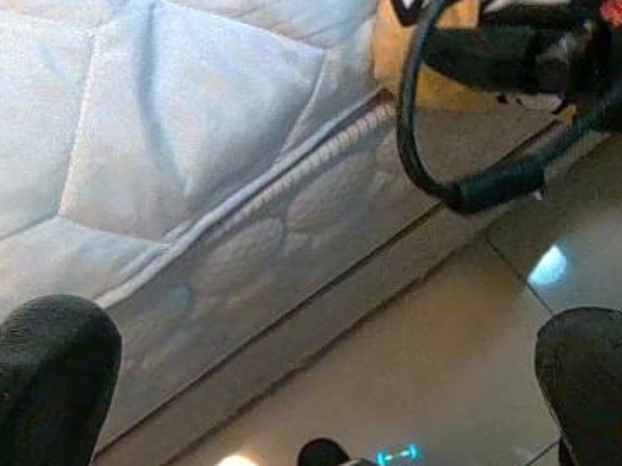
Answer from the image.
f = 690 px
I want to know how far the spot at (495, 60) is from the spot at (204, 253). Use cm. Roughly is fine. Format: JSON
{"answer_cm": 18}
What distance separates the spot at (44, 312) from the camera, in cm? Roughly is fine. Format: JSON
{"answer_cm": 9}
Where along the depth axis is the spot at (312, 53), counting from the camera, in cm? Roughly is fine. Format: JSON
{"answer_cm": 34}
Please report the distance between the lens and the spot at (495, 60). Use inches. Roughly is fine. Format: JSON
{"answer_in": 12}
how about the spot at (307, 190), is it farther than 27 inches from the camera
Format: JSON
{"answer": false}
